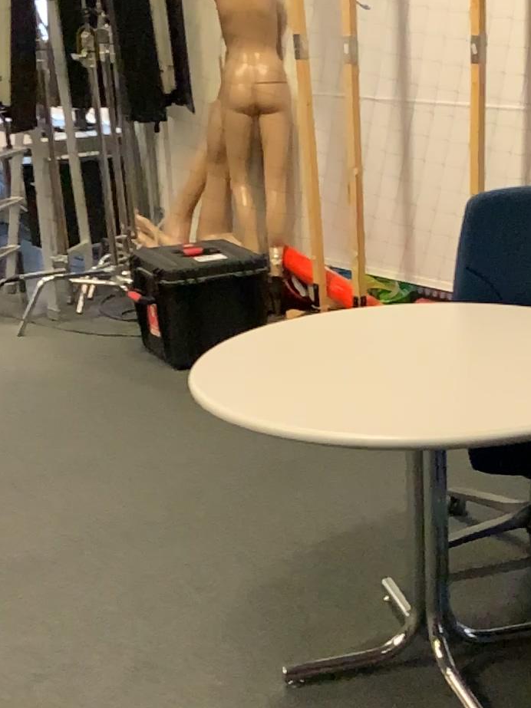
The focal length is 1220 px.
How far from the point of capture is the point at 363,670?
8.93ft

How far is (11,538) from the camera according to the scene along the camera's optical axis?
139 inches

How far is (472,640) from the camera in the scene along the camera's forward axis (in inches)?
113

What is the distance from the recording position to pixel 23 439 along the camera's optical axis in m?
4.28

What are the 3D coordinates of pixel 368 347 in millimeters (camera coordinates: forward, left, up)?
(2662, -225, 13)

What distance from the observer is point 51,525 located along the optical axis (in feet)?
11.8

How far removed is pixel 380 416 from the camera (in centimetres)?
220

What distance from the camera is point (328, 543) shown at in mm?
3384

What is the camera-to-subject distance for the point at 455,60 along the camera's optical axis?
4.87 meters

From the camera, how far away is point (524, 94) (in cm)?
457

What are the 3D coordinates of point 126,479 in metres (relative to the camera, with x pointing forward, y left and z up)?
(3.89, 0.43, -0.40)

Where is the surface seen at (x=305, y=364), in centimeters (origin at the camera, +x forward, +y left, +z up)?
(253, -8, -2)
